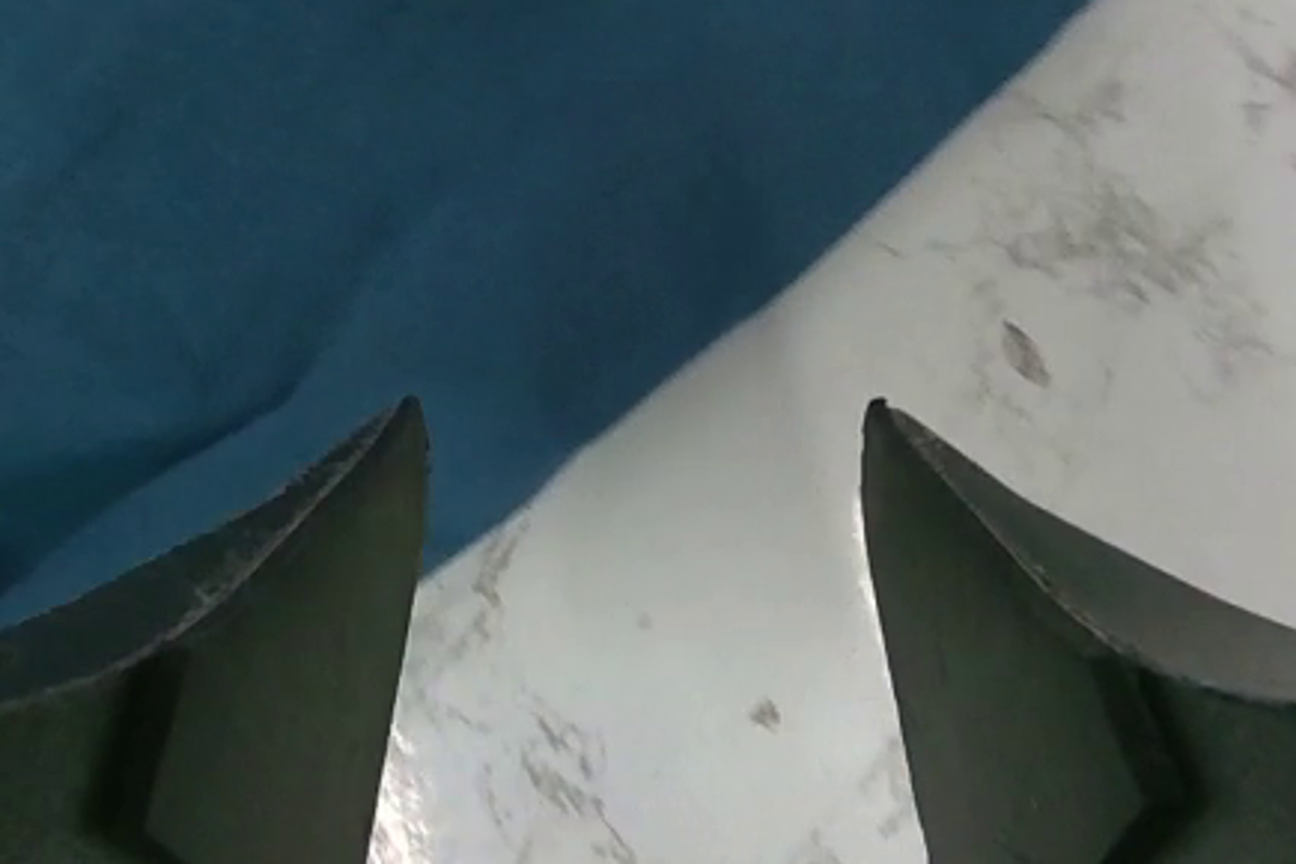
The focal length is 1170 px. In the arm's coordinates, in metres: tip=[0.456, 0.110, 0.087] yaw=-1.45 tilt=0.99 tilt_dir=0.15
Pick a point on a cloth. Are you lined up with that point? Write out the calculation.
Cloth: at (96, 224)
Going straight down, the gripper lands at: (661, 431)
Offset right in the picture ≈ -0.097 m
Offset up in the picture ≈ 0.036 m
Picture right, in the arm's axes = (cos(yaw), sin(yaw)) = (cos(-1.45), sin(-1.45)) = (0.121, -0.993)
Picture up, in the arm's axes = (-sin(yaw), cos(yaw)) = (0.993, 0.121)
Move = offset right · picture right + offset up · picture up = -0.097 · (0.121, -0.993) + 0.036 · (0.993, 0.121) = (0.024, 0.101) m
New position = tip + move = (0.456, 0.110) + (0.024, 0.101) = (0.480, 0.211) m
Length of the move = √(0.024² + 0.101²) = 0.104 m
Lined up (within 0.02 m)? 0.104 ≥ 0.02, so no
